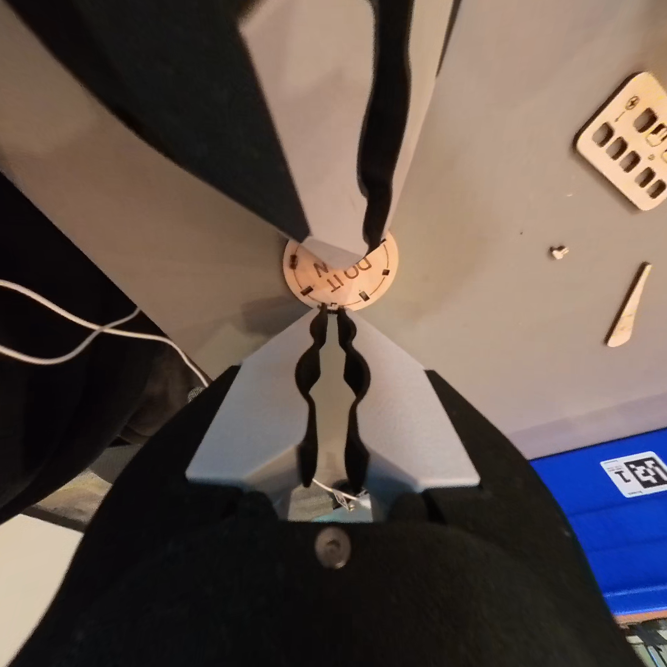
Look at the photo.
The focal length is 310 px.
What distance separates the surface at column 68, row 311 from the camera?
About 140 mm.
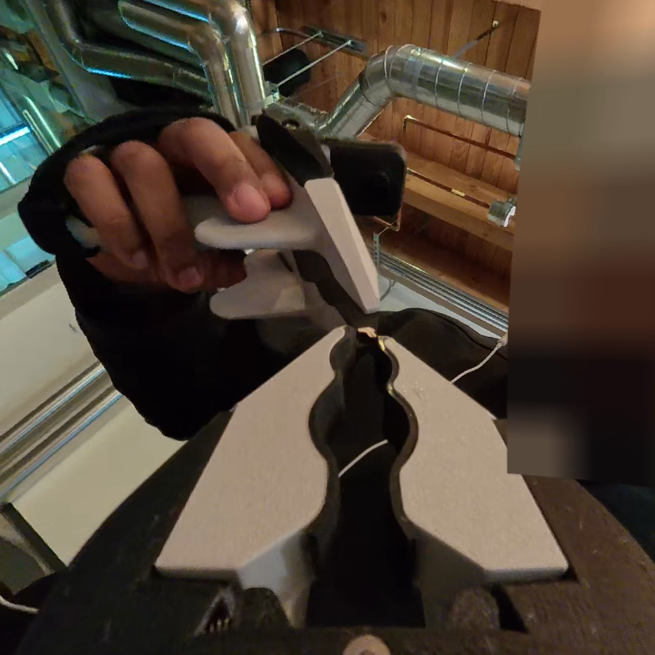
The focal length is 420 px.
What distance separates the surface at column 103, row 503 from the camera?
About 2565 mm.
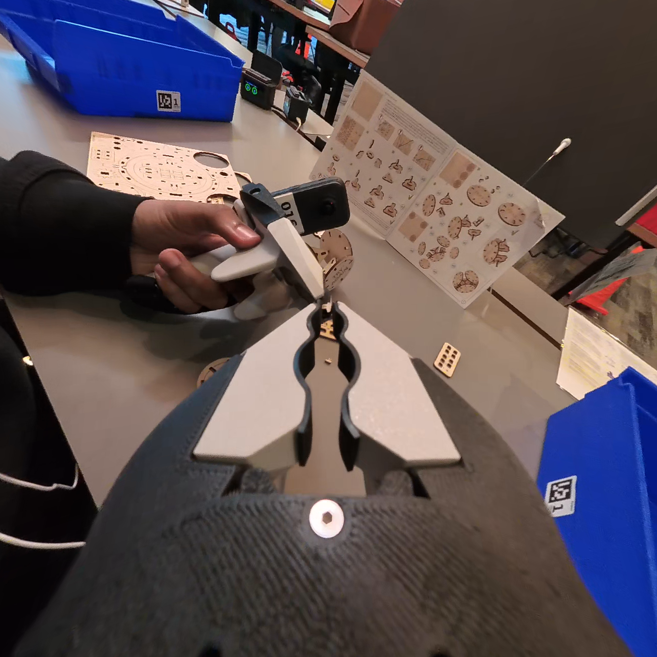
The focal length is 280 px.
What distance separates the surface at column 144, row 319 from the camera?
About 250 mm.
